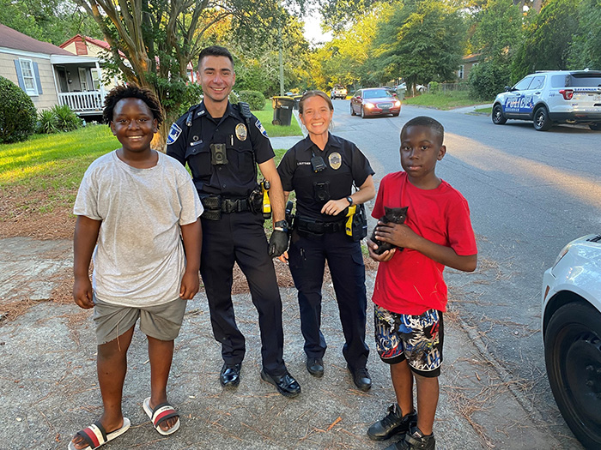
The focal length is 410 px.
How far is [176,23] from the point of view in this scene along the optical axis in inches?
358

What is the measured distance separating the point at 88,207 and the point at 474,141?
11871 millimetres

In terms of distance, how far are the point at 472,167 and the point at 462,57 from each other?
35717mm

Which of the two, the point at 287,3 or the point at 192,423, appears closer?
the point at 192,423

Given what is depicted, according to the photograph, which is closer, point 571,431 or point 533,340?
point 571,431

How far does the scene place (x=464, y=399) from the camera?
2.61 metres

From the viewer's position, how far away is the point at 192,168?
2.68 meters

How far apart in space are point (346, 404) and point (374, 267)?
7.53 ft

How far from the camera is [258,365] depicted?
3018mm

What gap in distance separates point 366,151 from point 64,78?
2114 centimetres

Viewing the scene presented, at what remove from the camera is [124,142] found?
2129 millimetres

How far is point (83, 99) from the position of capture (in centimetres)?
2212

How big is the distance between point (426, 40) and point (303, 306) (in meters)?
40.7

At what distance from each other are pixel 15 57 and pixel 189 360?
72.3 ft

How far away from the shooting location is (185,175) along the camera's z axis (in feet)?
7.59

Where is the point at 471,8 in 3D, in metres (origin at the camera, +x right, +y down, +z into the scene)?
(19.49, -24.72, 47.16)

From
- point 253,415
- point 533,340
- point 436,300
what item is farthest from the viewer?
point 533,340

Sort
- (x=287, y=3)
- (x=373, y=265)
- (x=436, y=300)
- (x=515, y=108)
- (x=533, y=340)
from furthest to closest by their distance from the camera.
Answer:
(x=515, y=108) → (x=287, y=3) → (x=373, y=265) → (x=533, y=340) → (x=436, y=300)

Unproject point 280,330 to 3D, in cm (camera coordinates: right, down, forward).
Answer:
(-13, 71, 277)

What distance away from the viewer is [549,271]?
2.58 meters

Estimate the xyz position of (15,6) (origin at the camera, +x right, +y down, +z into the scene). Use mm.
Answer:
(-6466, -4974, 9414)

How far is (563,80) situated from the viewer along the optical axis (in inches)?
493

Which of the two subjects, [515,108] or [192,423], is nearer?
[192,423]
